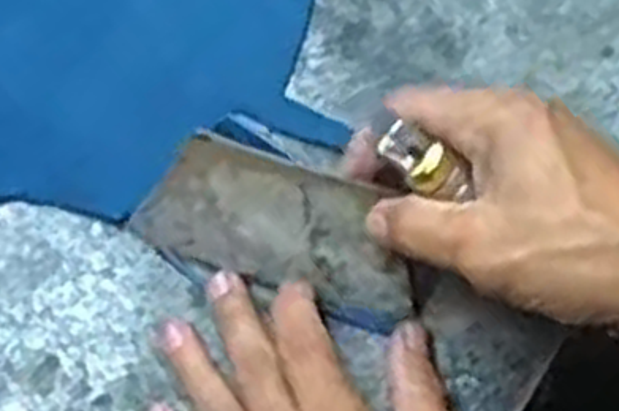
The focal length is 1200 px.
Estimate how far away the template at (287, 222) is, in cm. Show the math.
Endpoints: (135, 209), (413, 313)
Physical size ≈ 11.7 cm
Size in pixels = √((413 − 135)² + (313 − 209)²) = 297 px
Depth = focal length × physical size / size in pixels = 1200 × 11.7 / 297 = 47.3 cm
